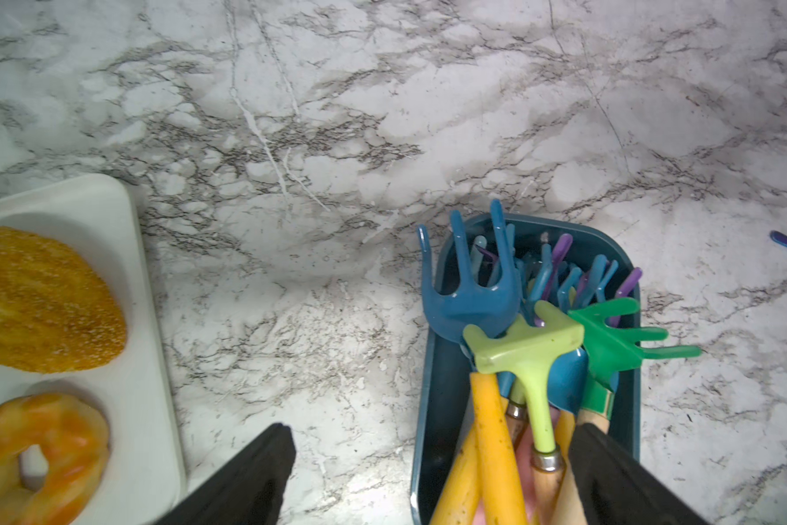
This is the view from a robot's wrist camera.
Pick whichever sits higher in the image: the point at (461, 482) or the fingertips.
The fingertips.

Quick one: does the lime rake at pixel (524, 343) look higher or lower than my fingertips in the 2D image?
Higher.

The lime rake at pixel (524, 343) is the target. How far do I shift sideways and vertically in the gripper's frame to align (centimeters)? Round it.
Right by 6 centimeters; down by 3 centimeters.

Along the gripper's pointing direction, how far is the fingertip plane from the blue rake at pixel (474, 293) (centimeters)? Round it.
12 centimeters.

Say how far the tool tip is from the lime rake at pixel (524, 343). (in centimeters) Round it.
11 centimeters.

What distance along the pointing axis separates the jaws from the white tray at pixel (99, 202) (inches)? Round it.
8 inches.

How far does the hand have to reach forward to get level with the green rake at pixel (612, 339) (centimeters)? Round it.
9 centimeters.

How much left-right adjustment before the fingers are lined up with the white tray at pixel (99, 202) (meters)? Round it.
Left by 0.31 meters.

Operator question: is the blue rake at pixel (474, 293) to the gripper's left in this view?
Nope.

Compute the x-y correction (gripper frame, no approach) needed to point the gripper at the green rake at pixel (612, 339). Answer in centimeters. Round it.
Right by 12 centimeters; down by 4 centimeters.

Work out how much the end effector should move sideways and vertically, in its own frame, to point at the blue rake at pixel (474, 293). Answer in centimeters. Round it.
Right by 3 centimeters; down by 2 centimeters.

